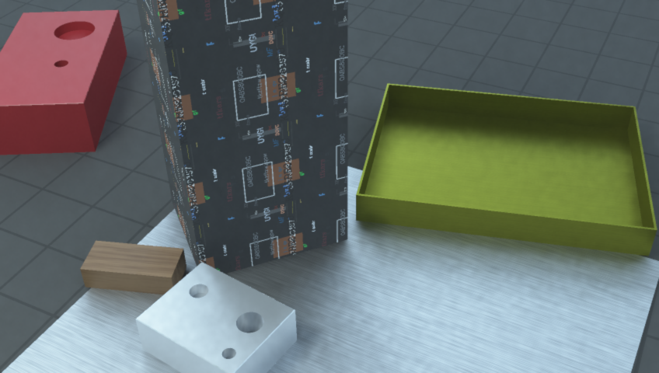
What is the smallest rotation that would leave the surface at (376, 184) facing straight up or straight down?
Approx. 0°.
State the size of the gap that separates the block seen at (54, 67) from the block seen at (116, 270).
Approx. 14.0 centimeters.
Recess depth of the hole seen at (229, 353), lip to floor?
Approx. 0.7 centimeters.
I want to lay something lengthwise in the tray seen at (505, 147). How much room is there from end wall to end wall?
Approx. 20.9 centimeters.
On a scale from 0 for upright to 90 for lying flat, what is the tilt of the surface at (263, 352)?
Approx. 0°.
